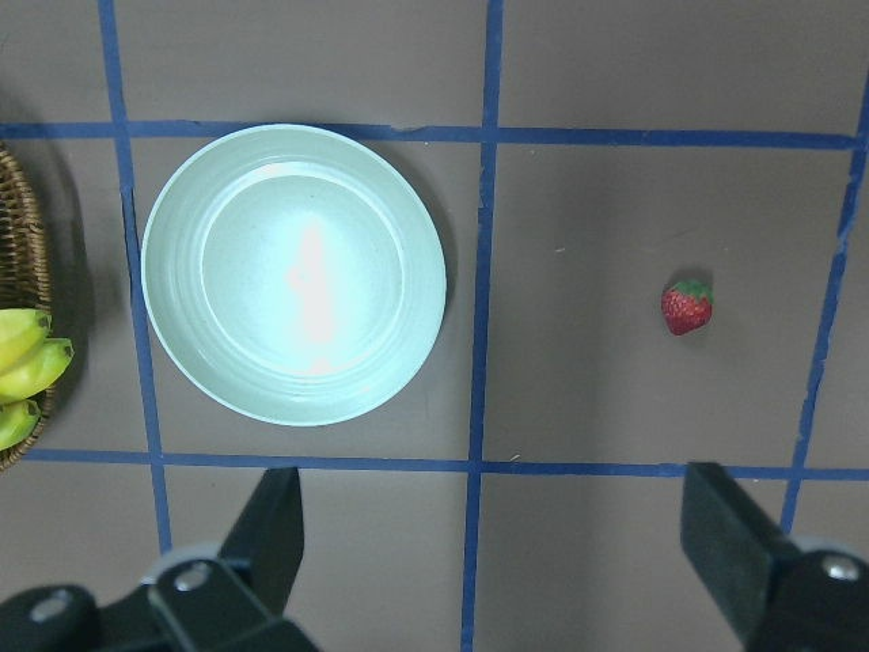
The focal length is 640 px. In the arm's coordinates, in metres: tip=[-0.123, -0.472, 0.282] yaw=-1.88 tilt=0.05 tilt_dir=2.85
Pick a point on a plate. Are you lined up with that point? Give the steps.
Plate: at (293, 279)
Spot straight below the gripper: (470, 274)
Offset right in the image ≈ -0.119 m
Offset up in the image ≈ 0.001 m
Image right, in the arm's axes = (cos(yaw), sin(yaw)) = (cos(-1.88), sin(-1.88)) = (-0.304, -0.953)
Image up, in the arm's axes = (-sin(yaw), cos(yaw)) = (0.953, -0.304)
Move = offset right × image right + offset up × image up = -0.119 × (-0.304, -0.953) + 0.001 × (0.953, -0.304) = (0.037, 0.113) m
Goal = tip + move = (-0.123, -0.472) + (0.037, 0.113) = (-0.086, -0.359) m
Length of the move = √(0.037² + 0.113²) = 0.119 m
Lined up (within 0.02 m)? 0.119 ≥ 0.02, so no
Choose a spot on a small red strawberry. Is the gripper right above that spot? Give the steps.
Small red strawberry: at (686, 304)
Spot straight below the gripper: (470, 274)
Offset right in the image ≈ 0.140 m
Offset up in the image ≈ -0.018 m
Image right, in the arm's axes = (cos(yaw), sin(yaw)) = (cos(-1.88), sin(-1.88)) = (-0.304, -0.953)
Image up, in the arm's axes = (-sin(yaw), cos(yaw)) = (0.953, -0.304)
Move = offset right × image right + offset up × image up = 0.140 × (-0.304, -0.953) + (-0.018) × (0.953, -0.304) = (-0.060, -0.128) m
Goal = tip + move = (-0.123, -0.472) + (-0.060, -0.128) = (-0.183, -0.600) m
Length of the move = √((-0.060)² + (-0.128)²) = 0.141 m
Lined up (within 0.02 m)? 0.141 ≥ 0.02, so no
